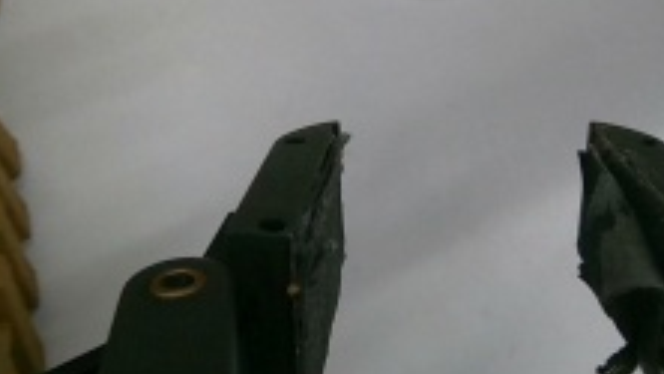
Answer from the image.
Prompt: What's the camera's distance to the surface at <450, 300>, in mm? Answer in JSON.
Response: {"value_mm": 166}

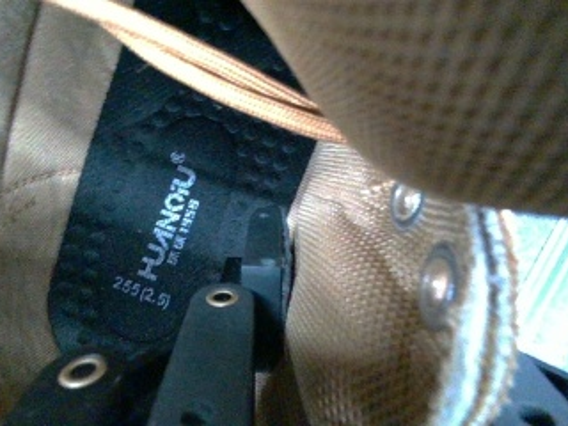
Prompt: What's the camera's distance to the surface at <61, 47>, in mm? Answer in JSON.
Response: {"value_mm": 111}

